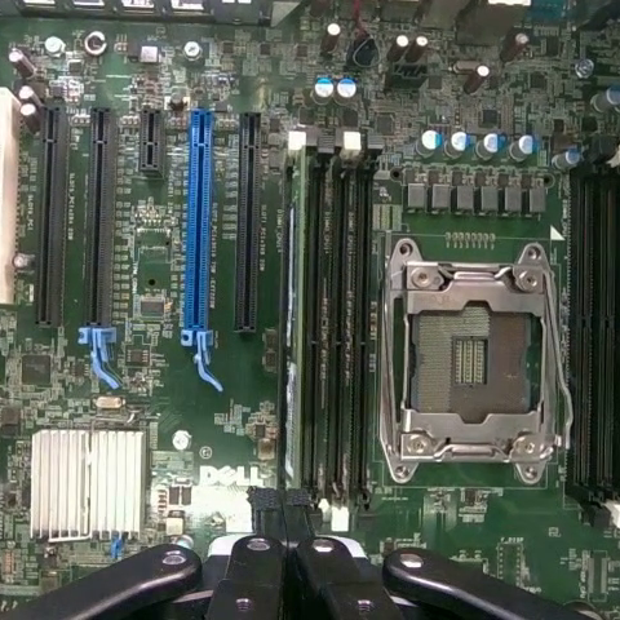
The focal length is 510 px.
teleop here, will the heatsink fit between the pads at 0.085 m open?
yes
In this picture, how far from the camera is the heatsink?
0.203 m
